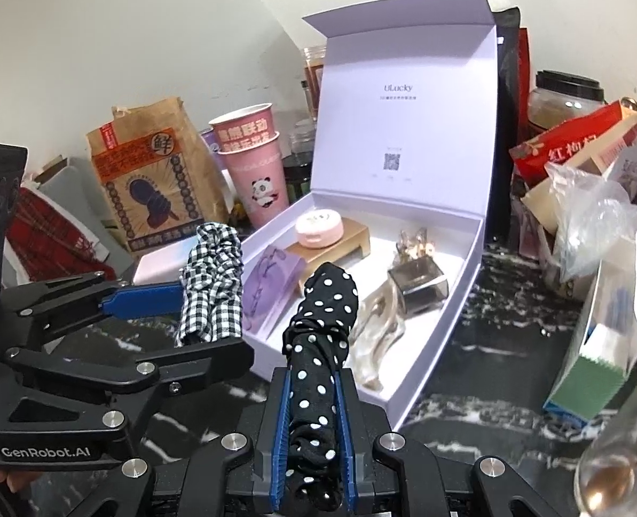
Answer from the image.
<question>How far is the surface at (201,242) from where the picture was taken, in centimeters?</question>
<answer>18.7 cm</answer>
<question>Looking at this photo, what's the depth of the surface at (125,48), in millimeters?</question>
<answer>637 mm</answer>
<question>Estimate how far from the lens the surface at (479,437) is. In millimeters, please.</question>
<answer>186 mm</answer>
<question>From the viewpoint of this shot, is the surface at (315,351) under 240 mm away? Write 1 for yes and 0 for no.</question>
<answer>1</answer>
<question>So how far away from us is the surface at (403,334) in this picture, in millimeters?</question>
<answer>276 mm</answer>
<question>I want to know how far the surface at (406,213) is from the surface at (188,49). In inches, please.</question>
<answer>25.0 in</answer>
